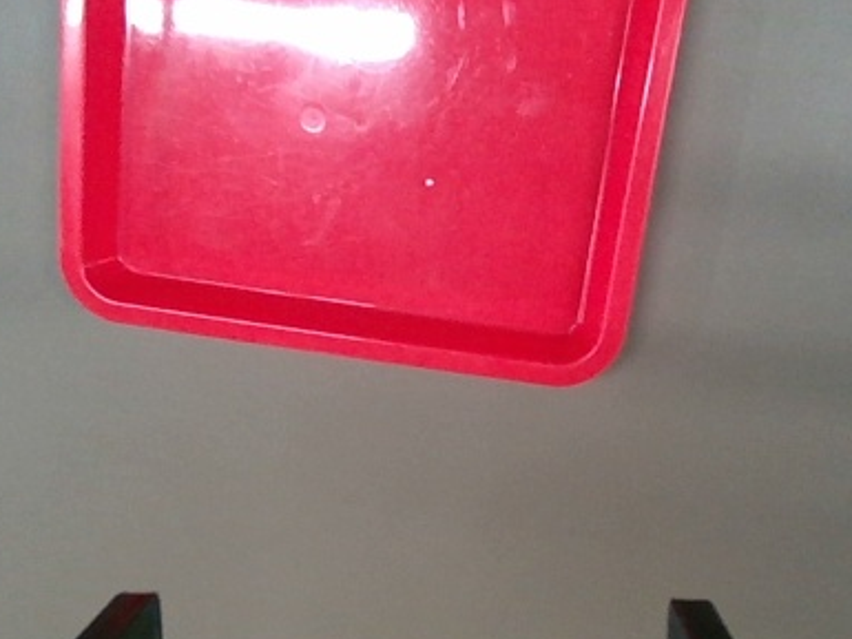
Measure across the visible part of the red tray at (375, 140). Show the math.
Real size ~ 33.2 cm
Opposite edges: (61, 69), (657, 152)
Size in pixels = sqrt((657 - 61)**2 + (152 - 69)**2) = 602 px
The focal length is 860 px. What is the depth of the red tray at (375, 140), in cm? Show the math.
Distance from the camera = focal length * real size / size in pixels = 860 * 33.2 / 602 = 47.4 cm
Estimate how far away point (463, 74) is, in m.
0.487
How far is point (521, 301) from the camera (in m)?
0.520
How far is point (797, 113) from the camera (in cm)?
48.6
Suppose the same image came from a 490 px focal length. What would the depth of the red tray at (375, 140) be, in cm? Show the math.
Distance from the camera = focal length * real size / size in pixels = 490 * 33.2 / 602 = 27.0 cm
